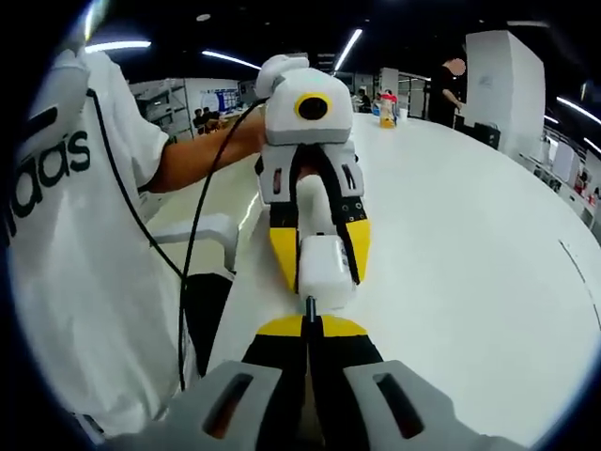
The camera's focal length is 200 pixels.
What is the distance between the camera and pixel (243, 298)?
[a] 7.1 cm
[b] 15.2 cm
[b] 15.2 cm
How much is the distance from pixel (444, 347) to pixel (243, 298)?
[a] 16.5 cm
[b] 8.1 cm
[a] 16.5 cm
From this vantage point, how far off is pixel (363, 344)?
[a] 7.8 cm
[b] 4.5 cm
[c] 13.5 cm
[a] 7.8 cm
What's the z-distance of pixel (444, 347) from the camera?
[a] 5.1 cm
[b] 10.2 cm
[c] 7.2 cm
[d] 3.6 cm
[b] 10.2 cm
Can you tell how far pixel (398, 209) is from the camera?
[a] 24.1 cm
[b] 51.9 cm
[c] 11.2 cm
[a] 24.1 cm
Along the viewing direction, how far away is pixel (360, 178)?
[a] 2.0 cm
[b] 4.1 cm
[c] 8.3 cm
[d] 17.1 cm
[d] 17.1 cm
